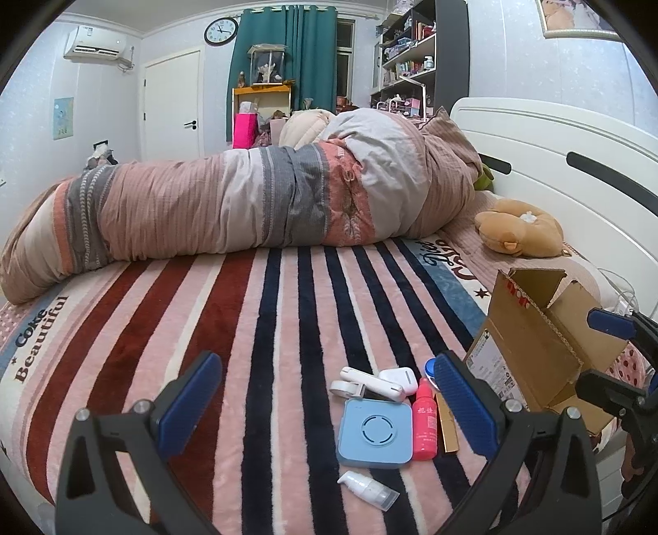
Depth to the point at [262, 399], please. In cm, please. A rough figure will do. 28
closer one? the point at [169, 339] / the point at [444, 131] point at [169, 339]
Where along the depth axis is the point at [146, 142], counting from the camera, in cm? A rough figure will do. 221
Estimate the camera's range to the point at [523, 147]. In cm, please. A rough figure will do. 69
